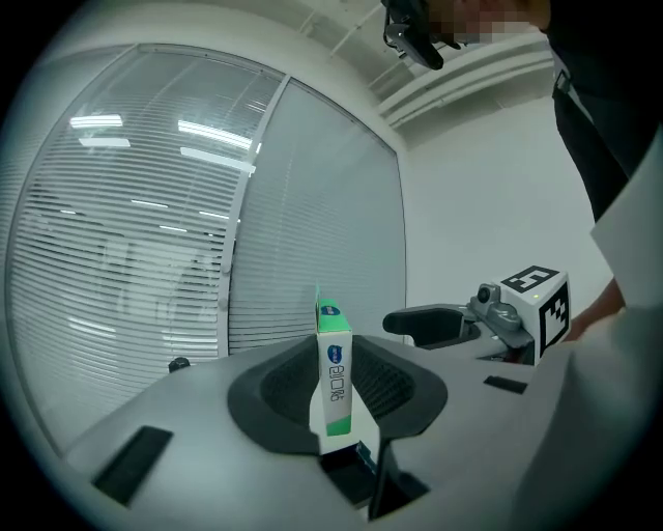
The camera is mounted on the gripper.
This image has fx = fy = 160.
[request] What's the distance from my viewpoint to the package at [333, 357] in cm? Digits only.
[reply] 9.3
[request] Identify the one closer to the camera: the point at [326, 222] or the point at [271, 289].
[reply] point at [271, 289]
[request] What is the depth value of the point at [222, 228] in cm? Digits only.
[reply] 44.7
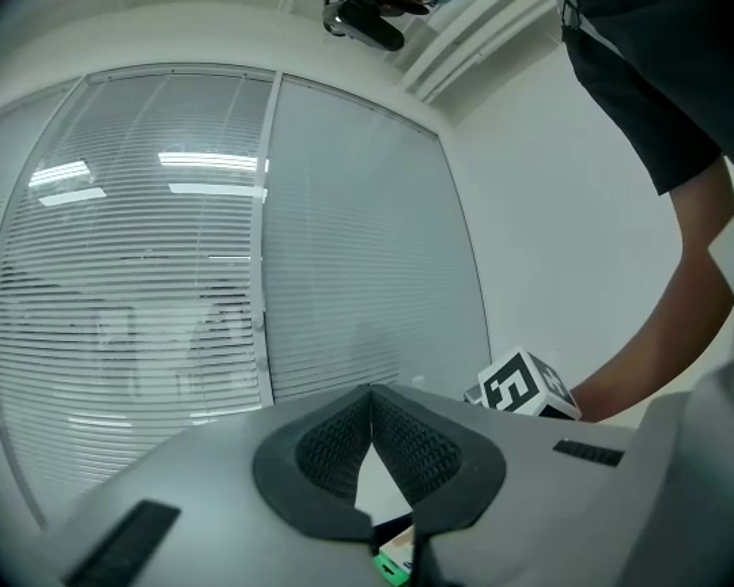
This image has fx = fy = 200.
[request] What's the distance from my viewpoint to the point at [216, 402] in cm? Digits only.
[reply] 43.0
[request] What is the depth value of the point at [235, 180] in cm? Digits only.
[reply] 54.1
